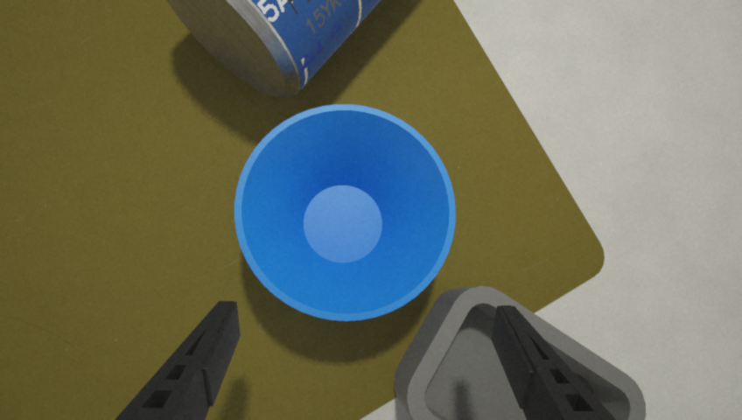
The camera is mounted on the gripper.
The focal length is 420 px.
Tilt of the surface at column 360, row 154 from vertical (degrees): 30
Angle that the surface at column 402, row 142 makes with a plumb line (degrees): 29
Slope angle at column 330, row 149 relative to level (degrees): 60
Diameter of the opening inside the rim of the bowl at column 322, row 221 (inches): 3.2
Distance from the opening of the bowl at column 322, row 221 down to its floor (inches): 1.5
